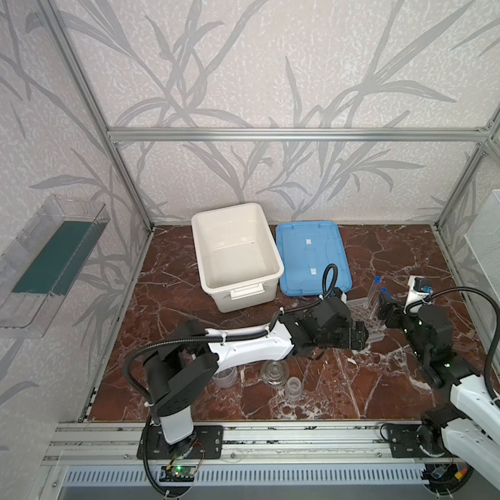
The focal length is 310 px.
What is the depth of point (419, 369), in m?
0.627
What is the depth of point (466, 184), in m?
1.094
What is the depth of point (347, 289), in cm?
103.2
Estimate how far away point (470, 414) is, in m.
0.551
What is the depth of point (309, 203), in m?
1.218
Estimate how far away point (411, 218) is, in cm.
127.8
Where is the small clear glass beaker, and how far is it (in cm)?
(294, 392), 82.2 cm
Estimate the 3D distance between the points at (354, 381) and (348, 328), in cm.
22.0
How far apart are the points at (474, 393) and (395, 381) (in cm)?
32.6
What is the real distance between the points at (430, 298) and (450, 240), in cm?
67.7
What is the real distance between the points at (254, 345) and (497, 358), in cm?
83.3
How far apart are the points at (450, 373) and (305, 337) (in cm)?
28.4
